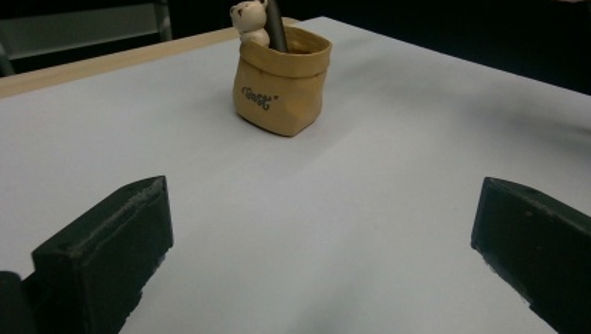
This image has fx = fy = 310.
[request] Estimate how far the spot at (x=293, y=92) lies from the spot at (x=76, y=104) in the physical scene. Answer in mm. Digits only.
[reply] 205
[request] Estimate how far the spot at (x=132, y=297) lies from the spot at (x=102, y=149) in the physical scene. Answer in mm. Digits only.
[reply] 215
[request] Estimate how far the spot at (x=289, y=261) lies from the spot at (x=478, y=304) in the physical scene. Answer in mm. Digits only.
[reply] 114
[request] Between the spot at (x=132, y=297) and the spot at (x=478, y=304), what's closest to the camera?
[reply] spot at (x=132, y=297)
[request] depth check: the spot at (x=293, y=92) beyond the spot at (x=506, y=267)?
[reply] Yes.
[request] What depth does the camera see the spot at (x=289, y=261) at (mm)? Digits only.
[reply] 187
[request] Is the spot at (x=76, y=104) further back in the scene than the spot at (x=102, y=149)?
[reply] Yes.
